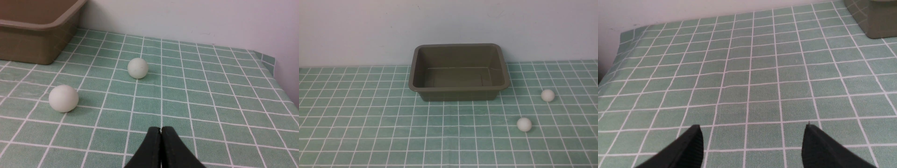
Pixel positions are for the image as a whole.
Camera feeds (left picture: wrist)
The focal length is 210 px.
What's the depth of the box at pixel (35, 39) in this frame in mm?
roughly 359 millimeters
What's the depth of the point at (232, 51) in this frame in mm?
roughly 576 millimeters
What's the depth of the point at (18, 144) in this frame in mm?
roughly 269 millimeters
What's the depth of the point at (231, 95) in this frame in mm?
roughly 415 millimeters
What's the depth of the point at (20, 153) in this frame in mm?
roughly 259 millimeters
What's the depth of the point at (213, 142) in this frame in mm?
roughly 314 millimeters
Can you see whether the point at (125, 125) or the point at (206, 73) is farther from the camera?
the point at (206, 73)
